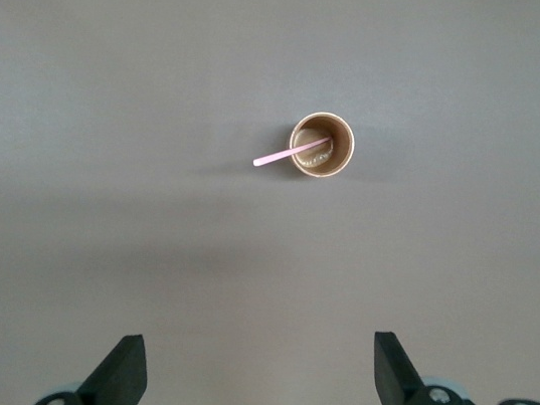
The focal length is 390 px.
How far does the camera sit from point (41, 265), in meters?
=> Roughly 0.623 metres.
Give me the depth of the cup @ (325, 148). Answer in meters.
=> Estimated at 0.572 metres.
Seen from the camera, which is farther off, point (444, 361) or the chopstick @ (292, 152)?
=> Looks like point (444, 361).
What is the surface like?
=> It is a plain, smooth greyish surface.
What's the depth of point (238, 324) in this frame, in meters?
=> The depth is 0.632 metres.
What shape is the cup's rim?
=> The cup's rim is round.
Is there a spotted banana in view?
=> No, there is no banana in view.
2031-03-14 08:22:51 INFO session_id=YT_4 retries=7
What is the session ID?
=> YT_4
